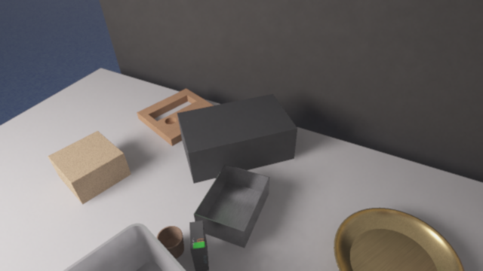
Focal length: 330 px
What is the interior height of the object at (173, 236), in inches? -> 1.3
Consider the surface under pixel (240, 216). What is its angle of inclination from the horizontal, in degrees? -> 0
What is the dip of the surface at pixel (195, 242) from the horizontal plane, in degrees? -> 0
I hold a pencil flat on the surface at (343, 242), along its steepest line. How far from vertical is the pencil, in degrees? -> 56
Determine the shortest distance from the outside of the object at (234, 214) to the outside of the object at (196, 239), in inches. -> 0.8
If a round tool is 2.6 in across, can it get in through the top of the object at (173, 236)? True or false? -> False
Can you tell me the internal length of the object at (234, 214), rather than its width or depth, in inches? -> 5.2
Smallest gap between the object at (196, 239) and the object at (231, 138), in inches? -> 6.0
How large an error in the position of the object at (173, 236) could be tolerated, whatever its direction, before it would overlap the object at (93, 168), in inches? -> 7.8
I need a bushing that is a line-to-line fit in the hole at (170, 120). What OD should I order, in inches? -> 1.2
